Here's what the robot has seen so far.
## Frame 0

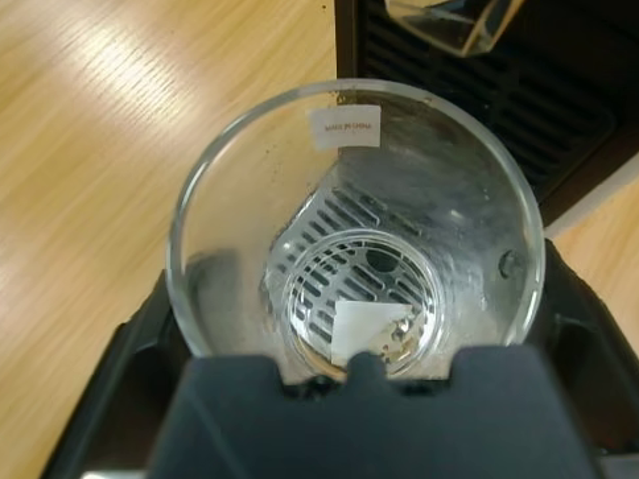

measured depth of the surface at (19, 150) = 22.3 centimeters.
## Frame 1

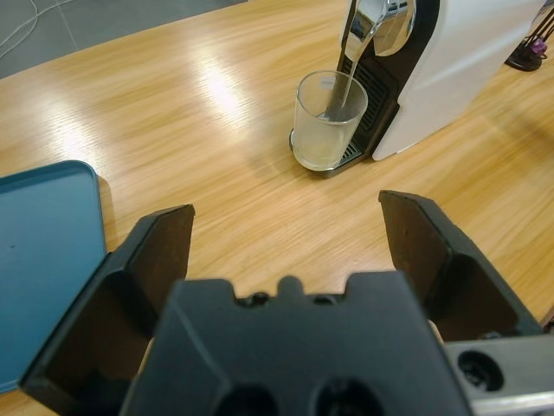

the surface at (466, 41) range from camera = 22.1 centimeters.
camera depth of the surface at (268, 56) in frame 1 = 43.5 centimeters.
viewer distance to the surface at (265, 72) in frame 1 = 41.9 centimeters.
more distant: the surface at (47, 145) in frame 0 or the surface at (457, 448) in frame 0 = The surface at (47, 145) in frame 0.
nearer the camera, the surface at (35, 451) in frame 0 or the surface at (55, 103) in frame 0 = The surface at (35, 451) in frame 0.
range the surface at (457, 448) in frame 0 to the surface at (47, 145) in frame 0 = 25.0 centimeters.
